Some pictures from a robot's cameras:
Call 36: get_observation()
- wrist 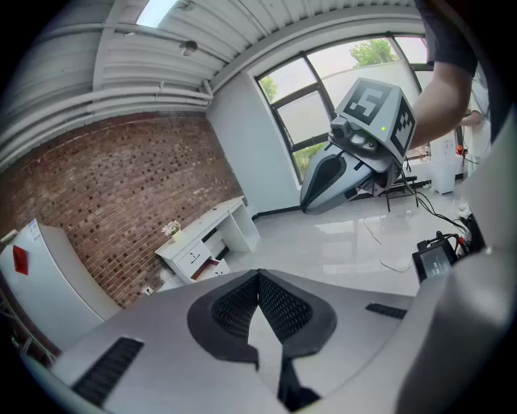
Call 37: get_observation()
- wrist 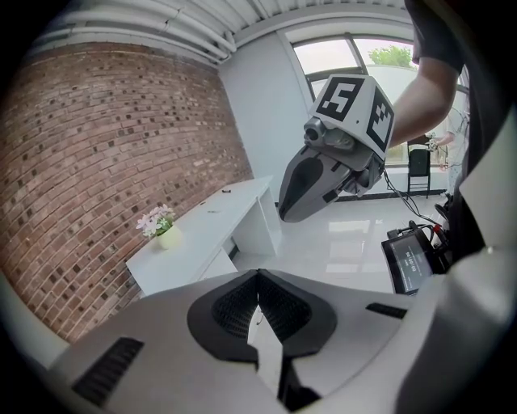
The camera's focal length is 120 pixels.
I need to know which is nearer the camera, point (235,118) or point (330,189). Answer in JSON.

{"answer": "point (330,189)"}

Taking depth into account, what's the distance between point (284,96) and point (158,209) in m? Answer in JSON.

{"answer_m": 1.91}

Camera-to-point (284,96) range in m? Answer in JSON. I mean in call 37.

{"answer_m": 1.30}

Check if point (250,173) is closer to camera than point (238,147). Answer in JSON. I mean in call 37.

{"answer": false}

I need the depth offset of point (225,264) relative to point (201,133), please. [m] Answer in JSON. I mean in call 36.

{"answer_m": -0.83}

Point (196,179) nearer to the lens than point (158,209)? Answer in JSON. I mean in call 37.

{"answer": false}

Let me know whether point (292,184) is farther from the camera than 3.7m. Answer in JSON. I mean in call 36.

{"answer": false}

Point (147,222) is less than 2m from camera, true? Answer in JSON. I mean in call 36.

{"answer": true}

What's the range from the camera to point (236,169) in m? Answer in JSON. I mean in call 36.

{"answer_m": 2.47}

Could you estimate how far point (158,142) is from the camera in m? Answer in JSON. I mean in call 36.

{"answer_m": 1.32}

